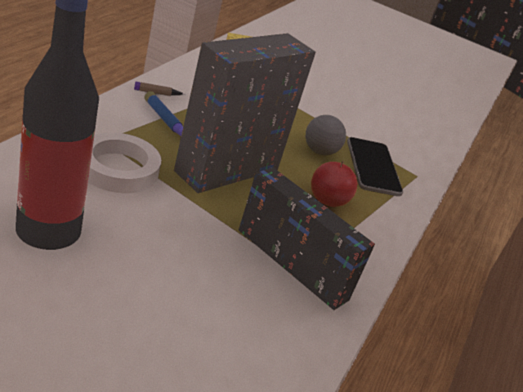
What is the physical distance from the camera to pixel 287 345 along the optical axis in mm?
768

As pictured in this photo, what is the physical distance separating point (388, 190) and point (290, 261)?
0.289 m

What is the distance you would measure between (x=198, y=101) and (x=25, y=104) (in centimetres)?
26.0

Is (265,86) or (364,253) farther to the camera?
(265,86)

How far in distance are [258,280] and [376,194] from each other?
12.39 inches

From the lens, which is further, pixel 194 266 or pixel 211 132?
pixel 211 132

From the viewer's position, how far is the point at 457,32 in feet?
11.734

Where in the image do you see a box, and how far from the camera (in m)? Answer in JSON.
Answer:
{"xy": [305, 238], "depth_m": 0.832}

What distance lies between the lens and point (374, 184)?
108.5cm

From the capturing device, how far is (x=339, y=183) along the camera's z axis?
3.202 ft

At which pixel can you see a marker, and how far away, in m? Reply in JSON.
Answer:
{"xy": [163, 113], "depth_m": 1.082}

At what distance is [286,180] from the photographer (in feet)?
2.832

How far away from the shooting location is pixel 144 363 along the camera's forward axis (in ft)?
2.290

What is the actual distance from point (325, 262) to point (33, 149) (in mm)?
357

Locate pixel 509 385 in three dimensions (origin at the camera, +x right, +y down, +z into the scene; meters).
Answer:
(0.370, 0.283, 1.022)

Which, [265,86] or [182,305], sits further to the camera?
[265,86]

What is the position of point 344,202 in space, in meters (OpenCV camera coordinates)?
(0.120, 0.009, 0.993)

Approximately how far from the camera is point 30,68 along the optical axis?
239.8 cm

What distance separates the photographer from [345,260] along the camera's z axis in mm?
798
